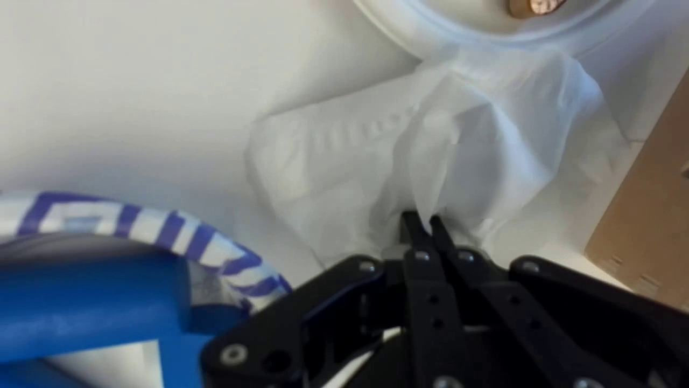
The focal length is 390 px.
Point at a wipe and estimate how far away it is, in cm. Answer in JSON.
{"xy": [477, 141], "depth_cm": 15.0}
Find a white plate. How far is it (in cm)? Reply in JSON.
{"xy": [429, 25], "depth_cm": 13.2}
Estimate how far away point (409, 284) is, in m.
0.10
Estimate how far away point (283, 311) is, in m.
0.10
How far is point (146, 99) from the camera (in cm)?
13.1
